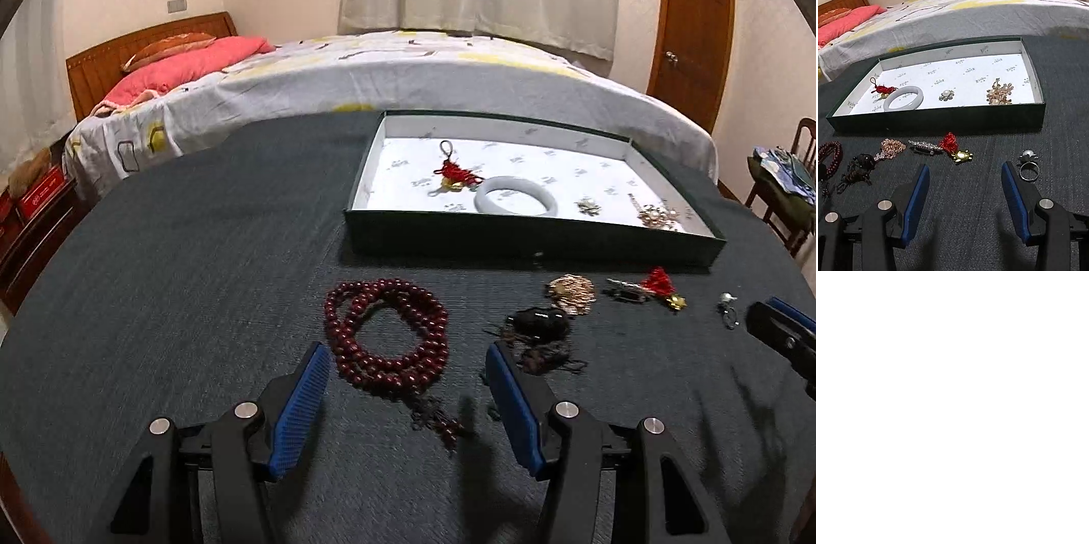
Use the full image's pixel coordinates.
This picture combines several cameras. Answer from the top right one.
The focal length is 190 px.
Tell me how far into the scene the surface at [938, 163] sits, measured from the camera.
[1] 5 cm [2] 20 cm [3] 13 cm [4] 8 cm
2

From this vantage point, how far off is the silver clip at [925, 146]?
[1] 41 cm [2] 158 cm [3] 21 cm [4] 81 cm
3

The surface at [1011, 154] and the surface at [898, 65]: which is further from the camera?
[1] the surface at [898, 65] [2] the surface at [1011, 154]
1

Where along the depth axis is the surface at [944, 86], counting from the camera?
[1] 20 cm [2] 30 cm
2

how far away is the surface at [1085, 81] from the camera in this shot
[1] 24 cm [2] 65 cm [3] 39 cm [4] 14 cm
1

